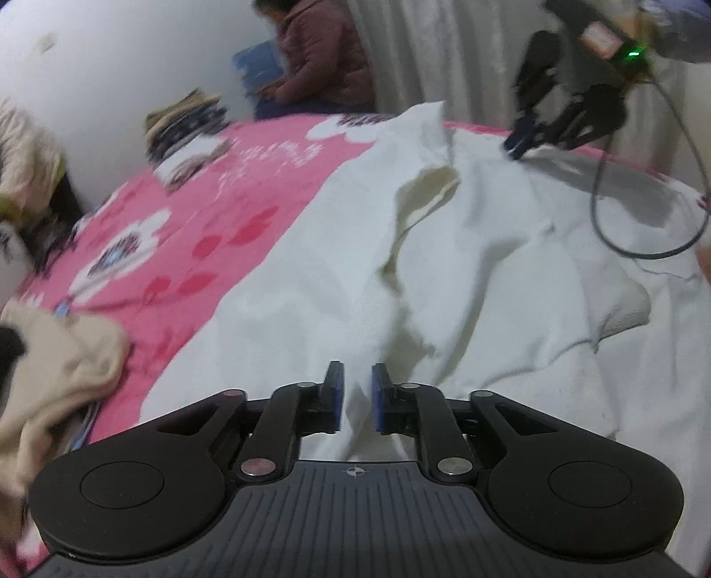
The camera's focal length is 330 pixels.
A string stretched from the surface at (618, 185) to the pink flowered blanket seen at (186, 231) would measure 54 centimetres.
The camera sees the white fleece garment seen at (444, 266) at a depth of 24 centimetres.
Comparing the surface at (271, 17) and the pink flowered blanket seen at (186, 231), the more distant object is the surface at (271, 17).
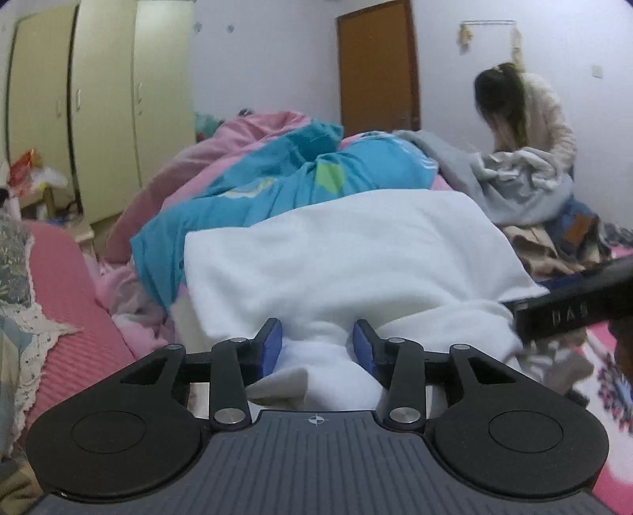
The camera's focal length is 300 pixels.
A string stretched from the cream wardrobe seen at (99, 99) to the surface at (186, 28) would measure 58 centimetres.
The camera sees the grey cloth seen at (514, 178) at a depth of 51 centimetres.
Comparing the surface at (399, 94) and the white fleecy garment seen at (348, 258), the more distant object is the surface at (399, 94).
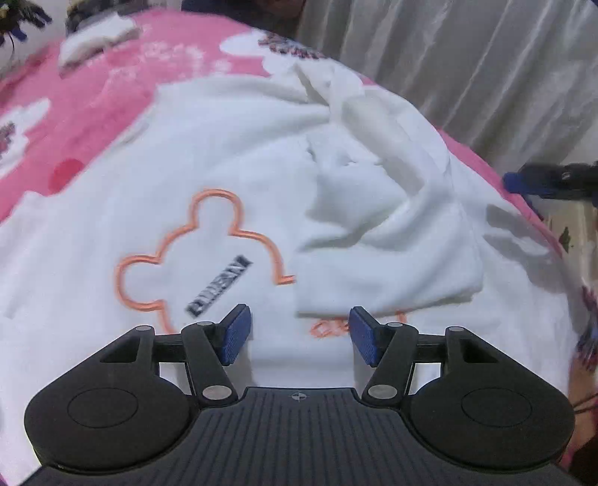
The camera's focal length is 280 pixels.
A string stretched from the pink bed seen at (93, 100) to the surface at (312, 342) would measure 37 centimetres.
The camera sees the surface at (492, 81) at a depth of 69 centimetres.
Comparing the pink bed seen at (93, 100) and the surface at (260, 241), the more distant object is the pink bed seen at (93, 100).
